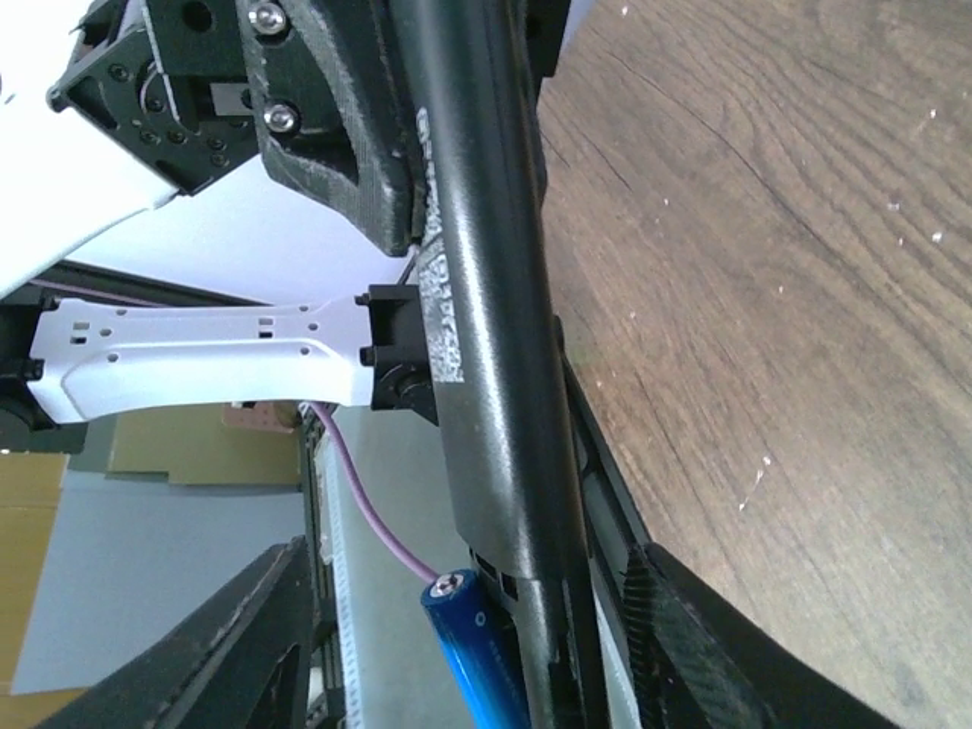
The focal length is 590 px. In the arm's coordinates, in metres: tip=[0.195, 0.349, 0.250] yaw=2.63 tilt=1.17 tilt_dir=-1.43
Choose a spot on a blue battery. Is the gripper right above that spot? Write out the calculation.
Blue battery: pixel (467, 621)
Where the gripper would land: (492, 578)
Error right in the picture ≈ -0.001 m
Error up in the picture ≈ -0.006 m
Picture right, in the arm's axes = (cos(yaw), sin(yaw)) = (cos(2.63), sin(2.63)) = (-0.872, 0.490)
Picture up, in the arm's axes = (-sin(yaw), cos(yaw)) = (-0.490, -0.872)
Move = error right × picture right + error up × picture up = -0.001 × (-0.872, 0.490) + (-0.006) × (-0.490, -0.872) = (0.004, 0.005) m
Target = tip + move = (0.195, 0.349) + (0.004, 0.005) = (0.199, 0.354) m
Length of the move = √(0.004² + 0.005²) = 0.006 m
Lined up (within 0.02 m)? 0.006 < 0.02, so yes
